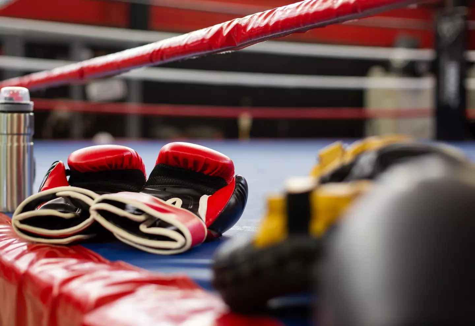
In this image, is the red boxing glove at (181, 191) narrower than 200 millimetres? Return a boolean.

true

